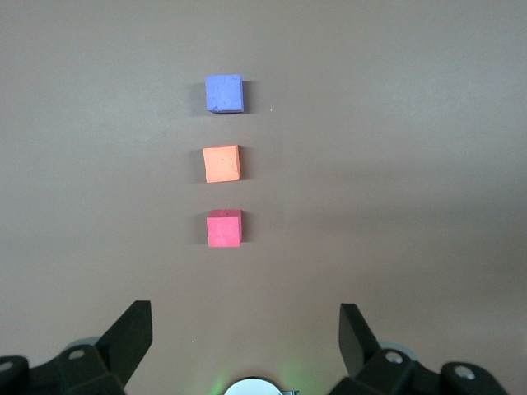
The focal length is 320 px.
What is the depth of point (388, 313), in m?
0.70
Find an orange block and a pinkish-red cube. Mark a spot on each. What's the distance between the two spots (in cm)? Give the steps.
Orange block: at (222, 160), depth ~ 57.3 cm
Pinkish-red cube: at (224, 222), depth ~ 59.9 cm
Difference across the image ~ 11.4 cm
Depth difference = 59.9 - 57.3 = 2.6 cm
Straight-line distance = sqrt(difference across the image**2 + depth difference**2) = sqrt(11.4**2 + 2.6**2) = 11.7 cm
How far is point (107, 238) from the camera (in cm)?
66.3
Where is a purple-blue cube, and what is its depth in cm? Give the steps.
Pixel: (224, 90)
Edges: (224, 75), (224, 112)
Size in pixels = 112 - 75 = 37 px
Real size ~ 6.3 cm
Distance from the camera = focal length * real size / size in pixels = 320 * 6.3 / 37 = 54.5 cm
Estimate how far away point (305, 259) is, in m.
0.68
